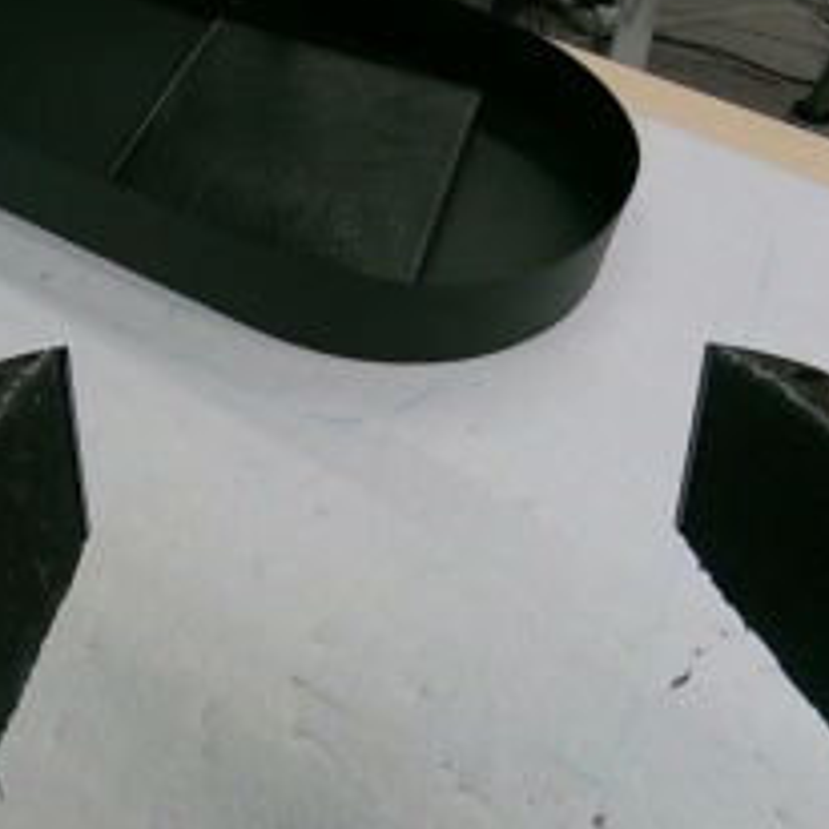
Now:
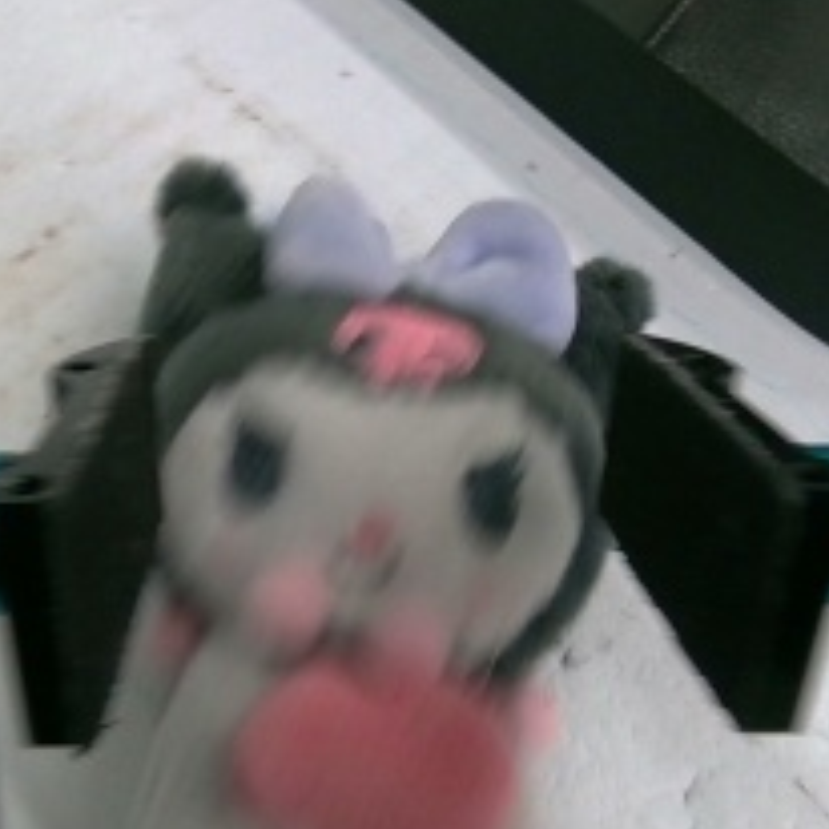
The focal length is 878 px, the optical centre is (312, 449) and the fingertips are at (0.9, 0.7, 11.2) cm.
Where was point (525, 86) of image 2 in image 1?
[36, 216]
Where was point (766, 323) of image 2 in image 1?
[251, 345]
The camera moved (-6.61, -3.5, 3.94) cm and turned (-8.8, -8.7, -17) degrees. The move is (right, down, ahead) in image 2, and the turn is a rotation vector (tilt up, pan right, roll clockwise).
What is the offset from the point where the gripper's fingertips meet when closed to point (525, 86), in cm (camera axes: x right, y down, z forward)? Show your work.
Same point in image 1: (36, 216)
Lens distortion: small
Without the rotation = (36, 216) rotated by (8.8, 8.7, 17) degrees = (265, 21)
Parallax in x = 265 - 525 = -260 px
Pixels from centre = 265 - 312 = -47 px
Depth = (focal length · move right - pixels from centre · move ahead) / parallax = (878 · (-6.61) - (-47) · 3.94) / (-260) = (-5803.58 - (-185.18)) / (-260) = -5618.4 / (-260) = 21.6 cm
Right of the camera = (x - centre x) · depth / focal length = (525 - 312) · 21.6 / 878 = 5.2 cm
Down from the camera = (y - centre y) · depth / focal length = (86 - 449) · 21.6 / 878 = -8.9 cm
From the fingertips = (right, down, depth) - fingertips = (5.2, -8.9, 21.6) - (0.9, 0.7, 11.2) = (4.3, -9.6, 10.4) cm
Would closing now pinch that exact spot? no
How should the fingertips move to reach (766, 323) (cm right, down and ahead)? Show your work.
Same point in image 1: (251, 345)
Lens distortion: small
Without the rotation = (251, 345) rotated by (8.8, 8.7, 17) degrees = (438, 212)
Parallax in x = 438 - 766 = -328 px
Pixels from centre = 438 - 312 = 126 px
Depth = (focal length · move right - pixels from centre · move ahead) / parallax = (878 · (-6.61) - 126 · 3.94) / (-328) = (-5803.58 - 496.44) / (-328) = -6300.02 / (-328) = 19.2 cm
Right of the camera = (x - centre x) · depth / focal length = (766 - 312) · 19.2 / 878 = 9.9 cm
Down from the camera = (y - centre y) · depth / focal length = (323 - 449) · 19.2 / 878 = -2.8 cm
From the fingertips = (right, down, depth) - fingertips = (9.9, -2.8, 19.2) - (0.9, 0.7, 11.2) = (9.0, -3.5, 8.0) cm
Would closing now pinch that exact spot? no
